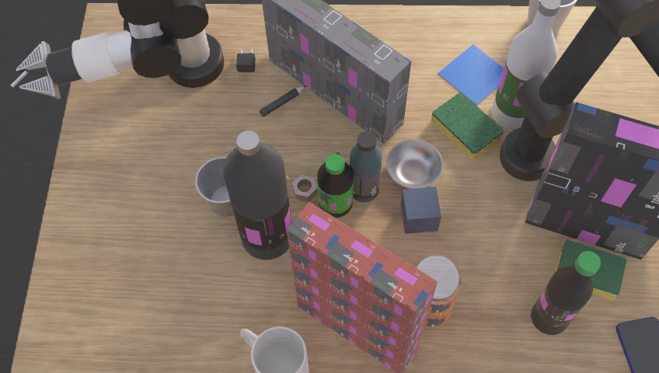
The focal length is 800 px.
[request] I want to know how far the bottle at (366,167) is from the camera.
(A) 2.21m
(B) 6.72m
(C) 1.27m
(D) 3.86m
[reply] (C) 1.27m
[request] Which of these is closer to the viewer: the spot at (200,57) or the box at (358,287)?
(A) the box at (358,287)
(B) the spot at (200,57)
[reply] (A) the box at (358,287)
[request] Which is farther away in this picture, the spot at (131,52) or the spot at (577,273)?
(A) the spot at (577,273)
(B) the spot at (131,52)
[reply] (B) the spot at (131,52)
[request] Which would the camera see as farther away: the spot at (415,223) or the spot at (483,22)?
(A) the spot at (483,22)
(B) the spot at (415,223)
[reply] (A) the spot at (483,22)
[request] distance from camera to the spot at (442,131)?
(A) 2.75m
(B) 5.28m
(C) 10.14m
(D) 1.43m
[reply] (D) 1.43m
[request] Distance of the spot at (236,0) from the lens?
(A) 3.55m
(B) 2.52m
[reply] (B) 2.52m
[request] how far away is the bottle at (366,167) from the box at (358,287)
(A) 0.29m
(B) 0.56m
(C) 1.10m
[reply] (A) 0.29m
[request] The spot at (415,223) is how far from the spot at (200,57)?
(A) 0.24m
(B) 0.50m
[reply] (B) 0.50m
